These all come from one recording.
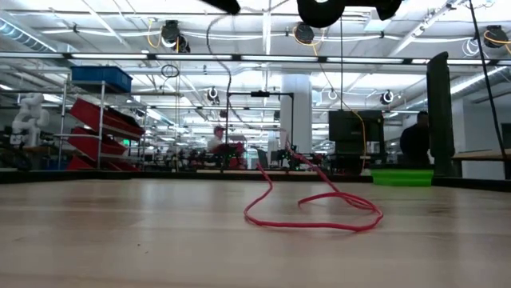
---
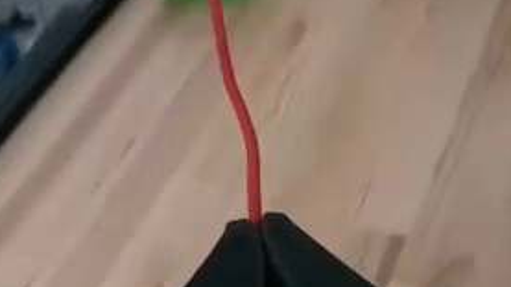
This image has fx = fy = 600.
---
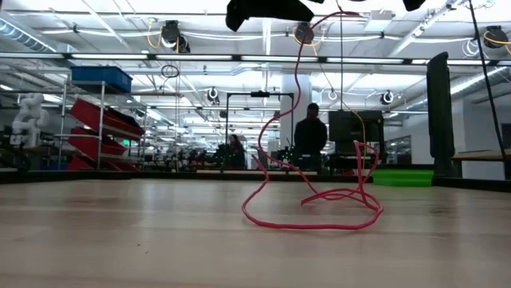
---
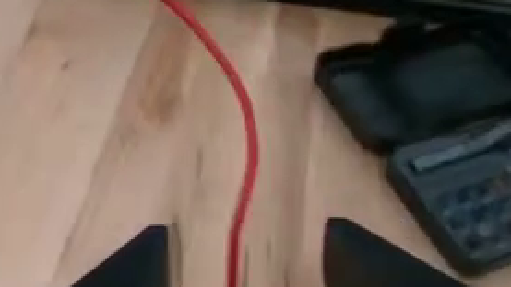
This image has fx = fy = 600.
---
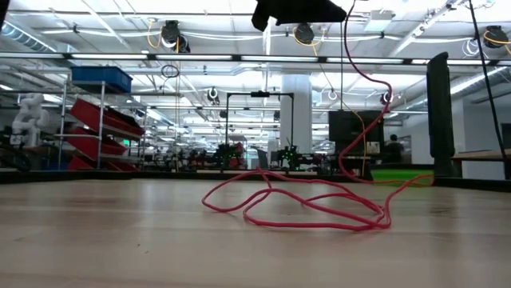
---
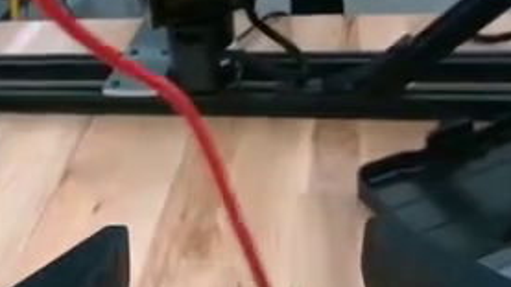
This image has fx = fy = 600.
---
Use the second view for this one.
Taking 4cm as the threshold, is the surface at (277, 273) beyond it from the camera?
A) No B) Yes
B) Yes
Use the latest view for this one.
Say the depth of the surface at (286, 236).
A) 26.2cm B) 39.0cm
B) 39.0cm
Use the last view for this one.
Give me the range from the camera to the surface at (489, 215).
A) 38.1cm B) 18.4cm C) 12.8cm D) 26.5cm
A) 38.1cm
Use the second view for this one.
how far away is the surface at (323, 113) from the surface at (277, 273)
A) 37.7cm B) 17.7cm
A) 37.7cm
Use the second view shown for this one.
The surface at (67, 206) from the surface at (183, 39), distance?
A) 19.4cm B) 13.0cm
A) 19.4cm
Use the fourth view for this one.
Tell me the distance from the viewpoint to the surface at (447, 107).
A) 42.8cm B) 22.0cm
A) 42.8cm
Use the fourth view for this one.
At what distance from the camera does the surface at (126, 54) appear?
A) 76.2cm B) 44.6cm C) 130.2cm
B) 44.6cm
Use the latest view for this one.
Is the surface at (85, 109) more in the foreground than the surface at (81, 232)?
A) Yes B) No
B) No
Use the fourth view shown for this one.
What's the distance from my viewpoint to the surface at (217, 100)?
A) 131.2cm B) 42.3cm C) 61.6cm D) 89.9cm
B) 42.3cm
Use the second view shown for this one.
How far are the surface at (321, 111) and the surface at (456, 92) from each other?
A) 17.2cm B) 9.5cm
B) 9.5cm
